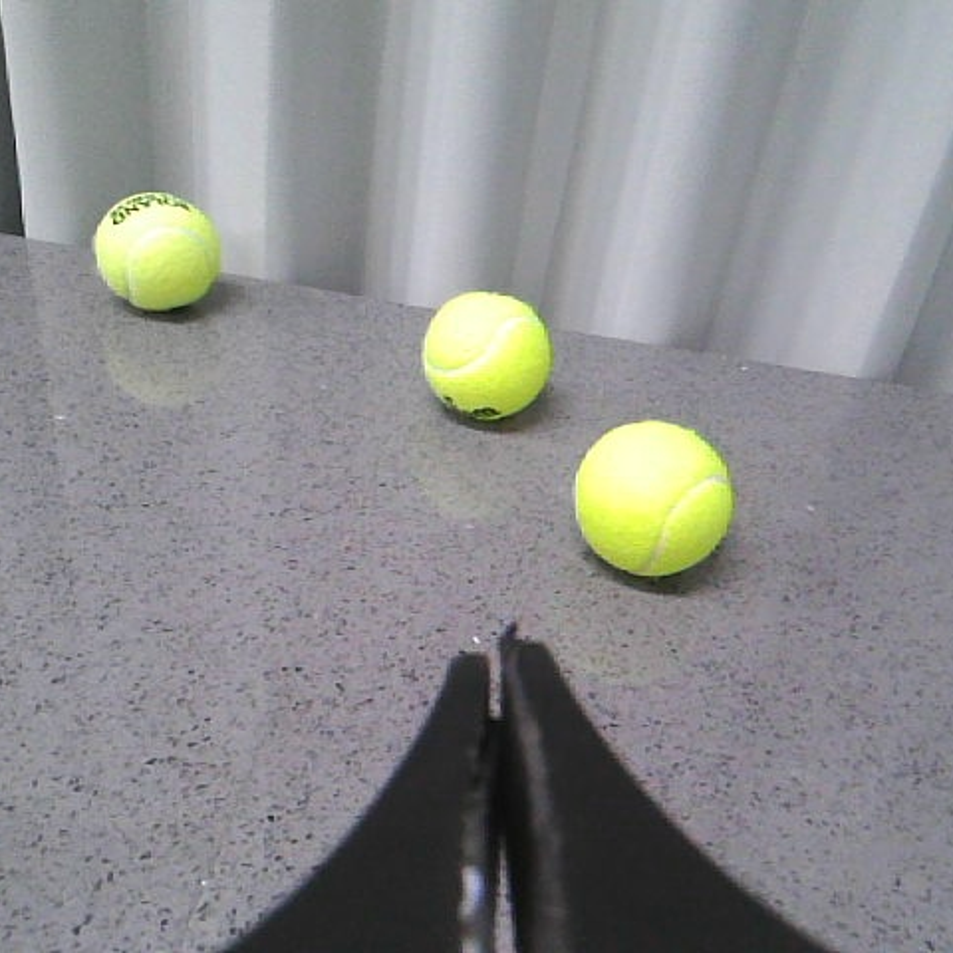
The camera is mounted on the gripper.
How wide is the tennis ball at column 652, row 481 from the gripper's point of view?
[A] 107mm [B] 66mm

B

